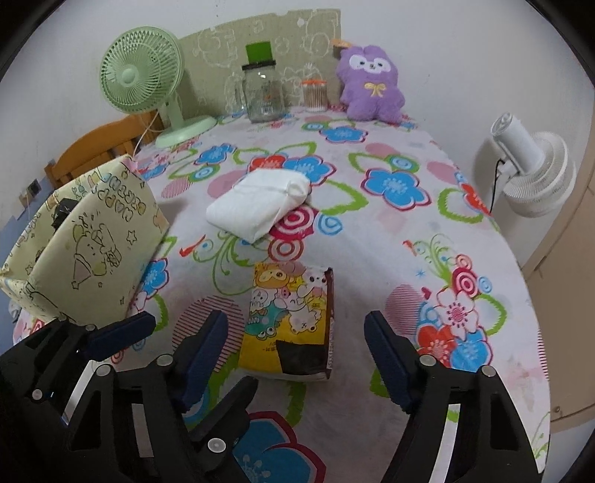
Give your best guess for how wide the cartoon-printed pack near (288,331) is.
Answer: 4.8 cm.
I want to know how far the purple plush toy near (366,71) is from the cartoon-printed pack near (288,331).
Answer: 49.3 cm.
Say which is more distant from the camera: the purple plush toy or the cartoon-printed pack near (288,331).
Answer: The purple plush toy.
